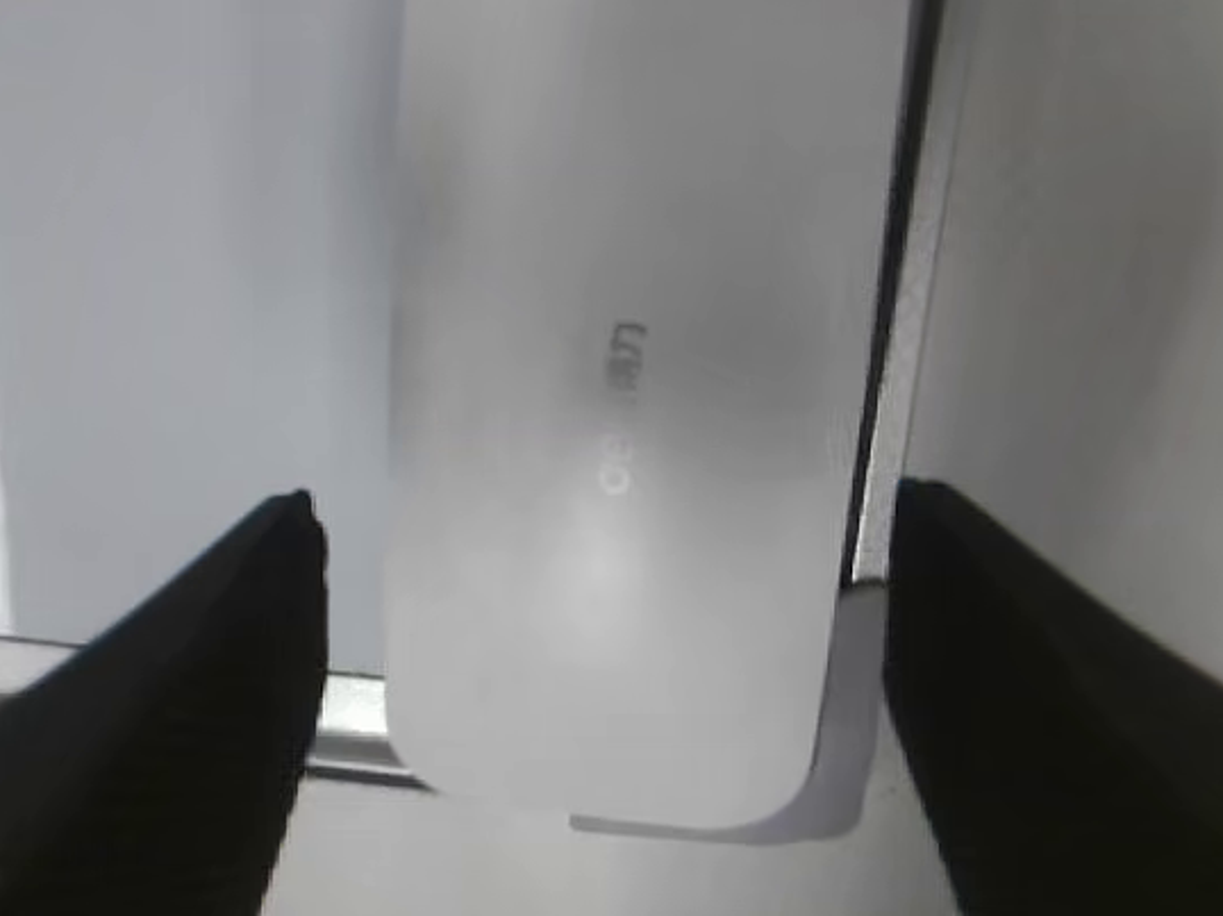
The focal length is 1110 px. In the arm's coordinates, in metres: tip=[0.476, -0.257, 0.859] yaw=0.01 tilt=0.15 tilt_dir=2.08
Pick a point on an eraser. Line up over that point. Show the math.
Eraser: pixel (642, 328)
Going straight down, the gripper lands at: (613, 449)
Error right in the image ≈ 0.003 m
Error up in the image ≈ 0.017 m
Image right, in the arm's axes = (cos(yaw), sin(yaw)) = (cos(0.01), sin(0.01)) = (1.000, 0.010)
Image up, in the arm's axes = (-sin(yaw), cos(yaw)) = (-0.010, 1.000)
Move = error right × image right + error up × image up = 0.003 × (1.000, 0.010) + 0.017 × (-0.010, 1.000) = (0.003, 0.017) m
Goal = tip + move = (0.476, -0.257) + (0.003, 0.017) = (0.479, -0.240) m
Length of the move = √(0.003² + 0.017²) = 0.017 m
Lined up to begin with (within 0.02 m)? 0.017 < 0.02, so yes
